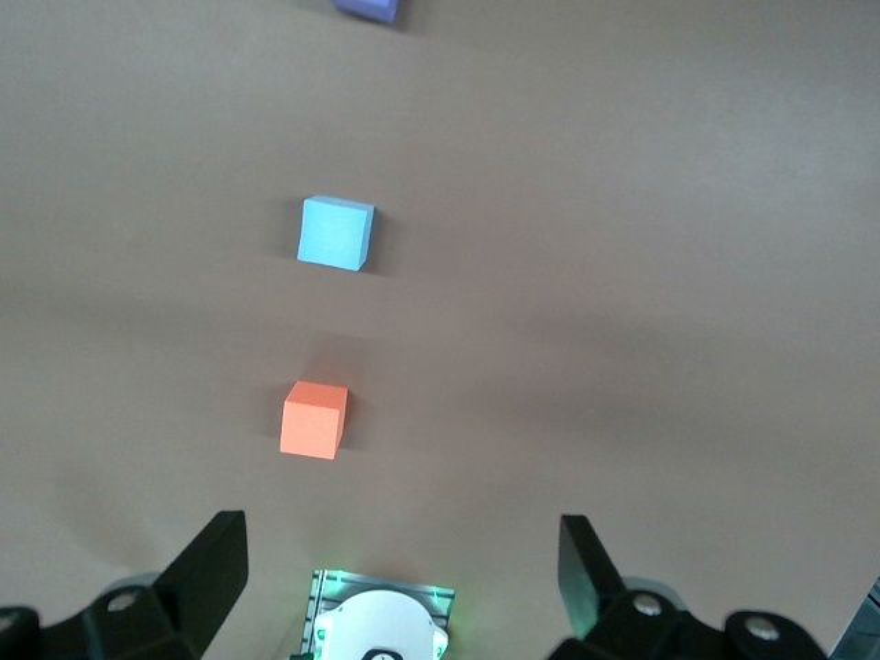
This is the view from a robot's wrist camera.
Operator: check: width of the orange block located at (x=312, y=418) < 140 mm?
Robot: yes
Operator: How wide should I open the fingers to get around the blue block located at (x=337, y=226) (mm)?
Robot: 64
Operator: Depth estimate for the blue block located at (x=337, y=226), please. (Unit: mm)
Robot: 510
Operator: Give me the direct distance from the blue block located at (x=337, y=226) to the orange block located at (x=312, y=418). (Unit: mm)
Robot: 210
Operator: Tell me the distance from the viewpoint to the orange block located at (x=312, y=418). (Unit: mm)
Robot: 576
